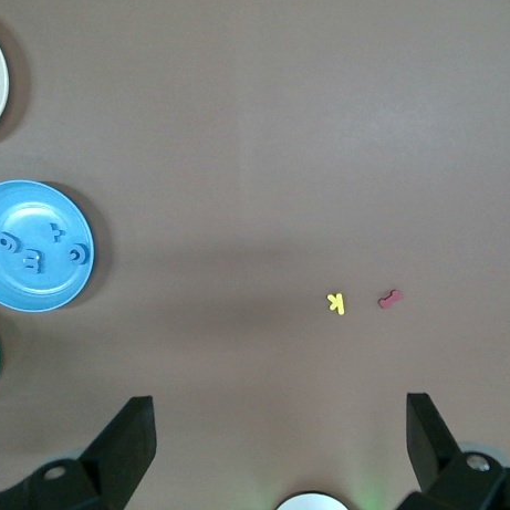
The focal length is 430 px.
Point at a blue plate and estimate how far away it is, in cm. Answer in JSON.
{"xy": [27, 249], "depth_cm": 64.4}
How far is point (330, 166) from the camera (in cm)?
62.7
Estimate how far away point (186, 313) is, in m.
0.67
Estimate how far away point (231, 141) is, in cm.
62.3
